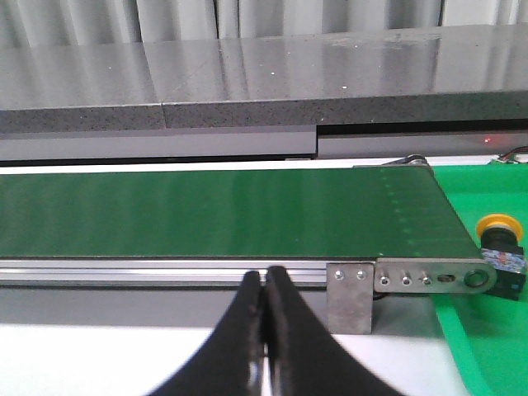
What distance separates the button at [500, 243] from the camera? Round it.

The button at [500, 243] has a depth from the camera of 35 cm.

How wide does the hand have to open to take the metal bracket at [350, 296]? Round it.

The span of the metal bracket at [350, 296] from edge to edge is 3 cm.

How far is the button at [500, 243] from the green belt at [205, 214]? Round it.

Taking depth into account, the button at [500, 243] and the green belt at [205, 214] are 26 cm apart.

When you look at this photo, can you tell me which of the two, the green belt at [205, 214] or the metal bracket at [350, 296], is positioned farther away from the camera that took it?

Given the green belt at [205, 214] and the metal bracket at [350, 296], the farther one from the lens is the green belt.

